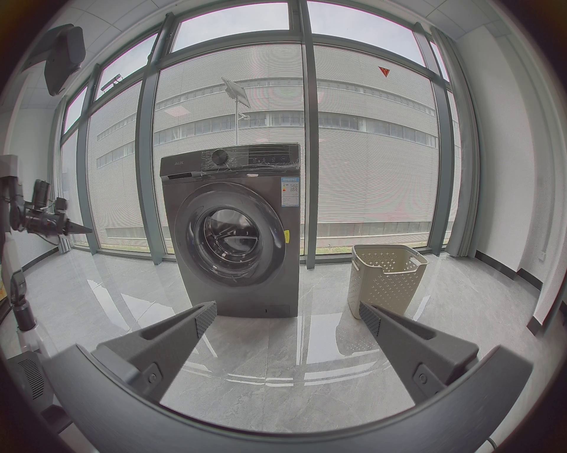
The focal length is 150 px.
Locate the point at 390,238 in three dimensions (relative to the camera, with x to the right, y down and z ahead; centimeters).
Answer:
(102.7, 11.6, 130.5)

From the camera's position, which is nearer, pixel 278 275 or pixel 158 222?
pixel 278 275

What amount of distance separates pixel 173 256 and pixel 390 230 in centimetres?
212.1

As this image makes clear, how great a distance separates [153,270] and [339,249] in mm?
1707

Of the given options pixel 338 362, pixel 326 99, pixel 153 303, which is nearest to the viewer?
pixel 338 362

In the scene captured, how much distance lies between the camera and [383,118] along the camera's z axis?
0.994 m

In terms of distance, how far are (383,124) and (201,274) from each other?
1.683m

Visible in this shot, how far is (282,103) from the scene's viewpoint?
1007mm

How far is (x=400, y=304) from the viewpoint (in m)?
0.633

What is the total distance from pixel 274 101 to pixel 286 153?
87.3 centimetres

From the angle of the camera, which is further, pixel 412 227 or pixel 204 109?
pixel 412 227

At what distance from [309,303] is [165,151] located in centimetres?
167.5

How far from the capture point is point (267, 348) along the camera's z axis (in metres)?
0.577

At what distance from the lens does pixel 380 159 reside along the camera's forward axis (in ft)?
3.595

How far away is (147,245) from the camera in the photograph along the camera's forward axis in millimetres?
1340

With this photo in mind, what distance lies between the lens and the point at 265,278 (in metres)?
0.662

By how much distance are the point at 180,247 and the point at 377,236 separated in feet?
4.906

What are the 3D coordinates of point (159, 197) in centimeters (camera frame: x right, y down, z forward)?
(-117.4, -27.5, 120.4)

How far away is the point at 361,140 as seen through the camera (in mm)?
1053

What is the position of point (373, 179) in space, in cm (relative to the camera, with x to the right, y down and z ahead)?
(74.4, -39.2, 114.1)

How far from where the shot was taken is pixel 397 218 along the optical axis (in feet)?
4.085

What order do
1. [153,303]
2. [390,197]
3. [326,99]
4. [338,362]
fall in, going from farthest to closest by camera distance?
[390,197] > [326,99] > [153,303] > [338,362]
